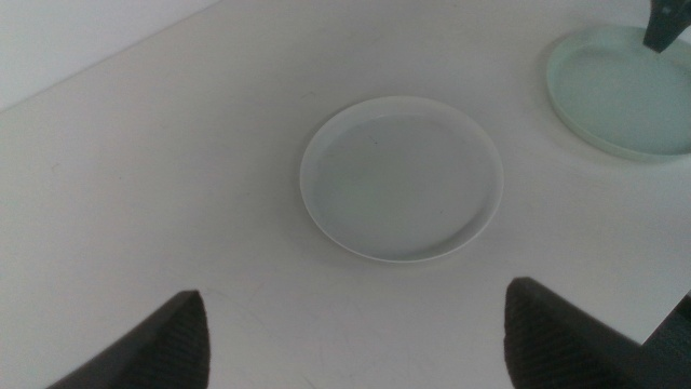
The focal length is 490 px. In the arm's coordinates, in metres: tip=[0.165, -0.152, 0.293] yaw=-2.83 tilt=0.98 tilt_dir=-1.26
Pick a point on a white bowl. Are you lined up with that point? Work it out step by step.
White bowl: pixel (402, 177)
Going straight down, the gripper lands: below the image
Offset right in the image ≈ 0.050 m
Offset up in the image ≈ 0.240 m
Image right, in the arm's axes = (cos(yaw), sin(yaw)) = (cos(-2.83), sin(-2.83)) = (-0.952, -0.307)
Image up, in the arm's axes = (-sin(yaw), cos(yaw)) = (0.307, -0.952)
Move = offset right × image right + offset up × image up = 0.050 × (-0.952, -0.307) + 0.240 × (0.307, -0.952) = (0.026, -0.244) m
Goal = tip + move = (0.165, -0.152) + (0.026, -0.244) = (0.191, -0.396) m
Length of the move = √(0.026² + (-0.244)²) = 0.245 m
Lined up (within 0.02 m)? 0.245 ≥ 0.02, so no
